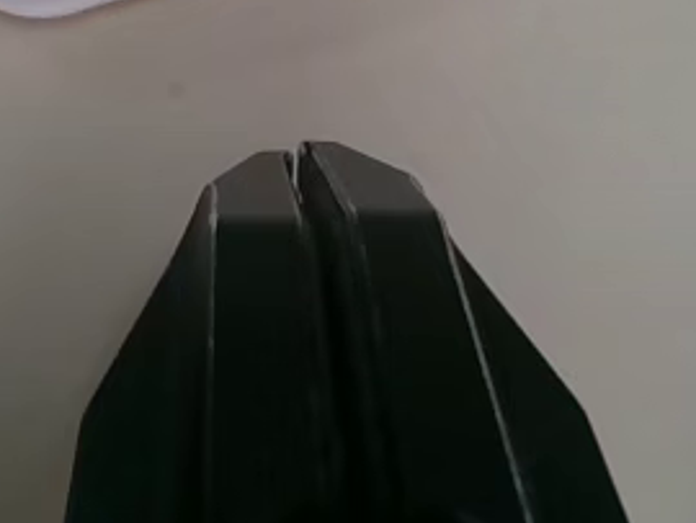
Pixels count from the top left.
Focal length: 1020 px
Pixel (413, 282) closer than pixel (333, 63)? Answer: Yep
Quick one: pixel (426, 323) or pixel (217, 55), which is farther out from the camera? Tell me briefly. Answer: Between pixel (217, 55) and pixel (426, 323), the object deeper in the scene is pixel (217, 55).
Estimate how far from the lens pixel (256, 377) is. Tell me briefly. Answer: Pixel (256, 377) is at a depth of 64 millimetres.
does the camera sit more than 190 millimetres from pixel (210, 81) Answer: Nope
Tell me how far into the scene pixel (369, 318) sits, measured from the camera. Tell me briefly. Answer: Pixel (369, 318) has a depth from the camera of 66 millimetres.
